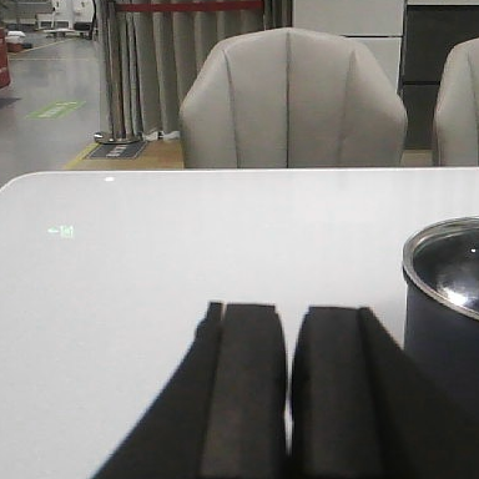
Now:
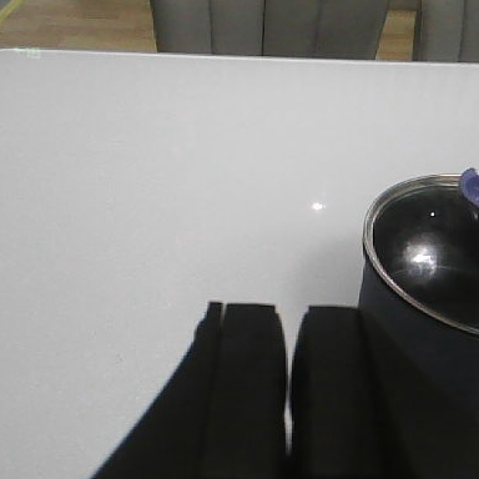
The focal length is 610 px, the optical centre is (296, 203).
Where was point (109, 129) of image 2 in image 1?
[142, 225]
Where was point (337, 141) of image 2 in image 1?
[367, 227]
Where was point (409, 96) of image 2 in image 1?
[435, 191]
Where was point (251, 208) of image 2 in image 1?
[284, 281]
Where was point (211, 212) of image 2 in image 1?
[243, 285]
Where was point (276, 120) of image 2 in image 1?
[305, 213]
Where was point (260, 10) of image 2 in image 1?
[284, 148]
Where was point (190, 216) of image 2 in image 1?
[222, 289]
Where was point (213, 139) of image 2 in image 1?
[244, 229]
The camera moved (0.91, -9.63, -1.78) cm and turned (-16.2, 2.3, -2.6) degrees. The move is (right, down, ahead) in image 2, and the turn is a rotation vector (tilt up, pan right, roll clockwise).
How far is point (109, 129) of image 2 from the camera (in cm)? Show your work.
In image 1: (142, 225)
Lens distortion: small
Corrected for the turn = (142, 225) rotated by (16.2, -2.3, 2.6) degrees = (113, 41)
Shift in y = 41 - 129 = -88 px
Pixels from centre = 41 - 203 = -162 px
Depth = (focal length * move down - pixels from centre * move ahead) / shift = (610 * (-9.63) - (-162) * (-1.78)) / (-88) = (-5874.3 - 288.36) / (-88) = -6162.66 / (-88) = 70.0 cm
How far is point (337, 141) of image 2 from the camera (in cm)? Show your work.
In image 1: (367, 227)
Lens distortion: small
Corrected for the turn = (367, 227) rotated by (16.2, -2.3, 2.6) degrees = (347, 55)
Shift in y = 55 - 141 = -86 px
Pixels from centre = 55 - 203 = -148 px
Depth = (focal length * move down - pixels from centre * move ahead) / shift = (610 * (-9.63) - (-148) * (-1.78)) / (-86) = (-5874.3 - 263.44) / (-86) = -6137.74 / (-86) = 71.4 cm
